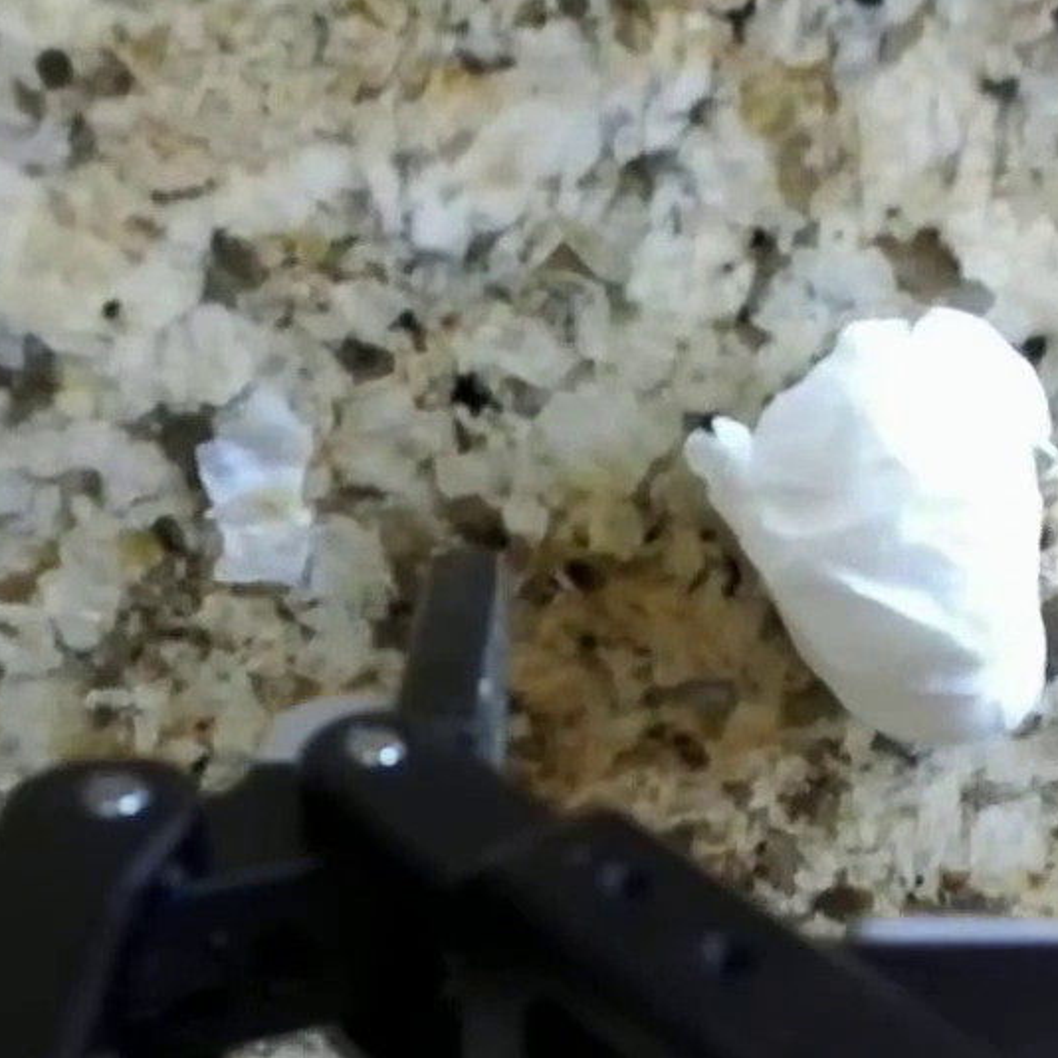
[request] open gripper how much for the skin flake?
[reply] roughly 0.6 inches
[request] Can u tell how long the skin flake is
[reply] 1.1 inches, roughly.
[request] Let me know the depth of the white garlic bulb.
[reply] It's about 6.6 inches away.
[request] how far away is the skin flake from the camera in this shot
[reply] The skin flake sits about 7.9 inches away.
